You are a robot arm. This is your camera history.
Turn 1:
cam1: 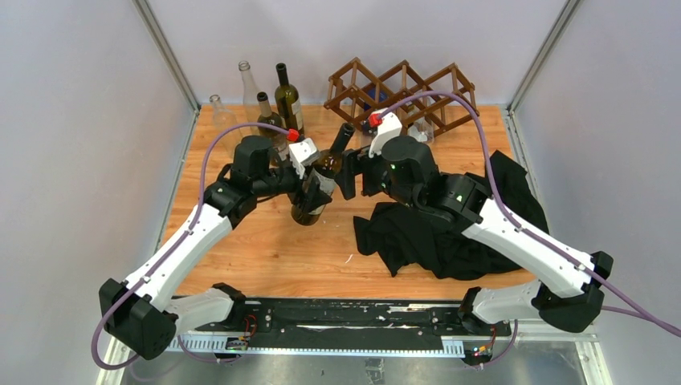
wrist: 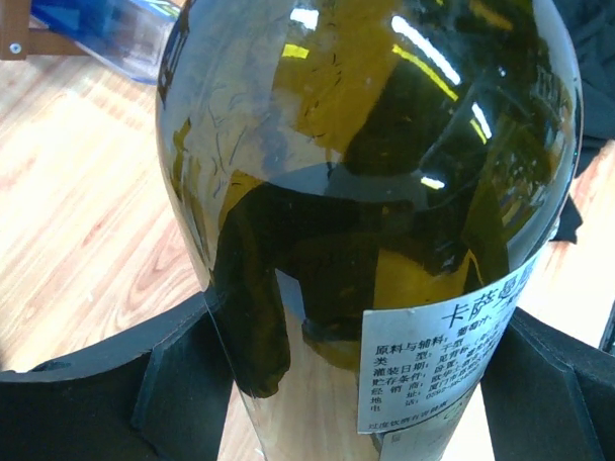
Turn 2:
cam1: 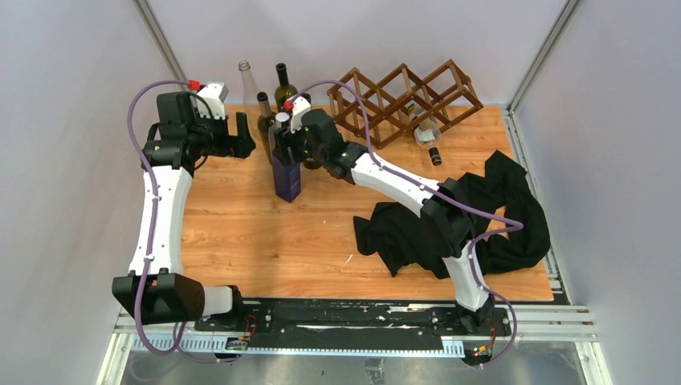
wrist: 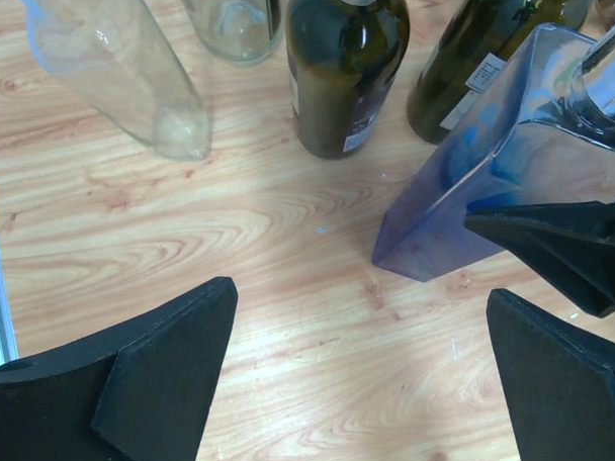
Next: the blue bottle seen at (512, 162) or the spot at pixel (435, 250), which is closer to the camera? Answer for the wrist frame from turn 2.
Pretty sure it's the blue bottle seen at (512, 162).
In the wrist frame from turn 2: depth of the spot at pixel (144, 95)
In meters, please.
Somewhere near 0.290 m.
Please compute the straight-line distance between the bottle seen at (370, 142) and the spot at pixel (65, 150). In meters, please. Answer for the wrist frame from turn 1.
Roughly 0.452 m.
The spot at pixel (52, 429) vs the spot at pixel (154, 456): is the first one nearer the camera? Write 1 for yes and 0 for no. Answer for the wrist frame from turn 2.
1
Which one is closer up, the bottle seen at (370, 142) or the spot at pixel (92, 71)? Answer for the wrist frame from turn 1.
The bottle seen at (370, 142) is the nearer one.
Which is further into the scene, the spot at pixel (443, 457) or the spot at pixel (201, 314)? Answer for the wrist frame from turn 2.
The spot at pixel (443, 457), it's more distant.
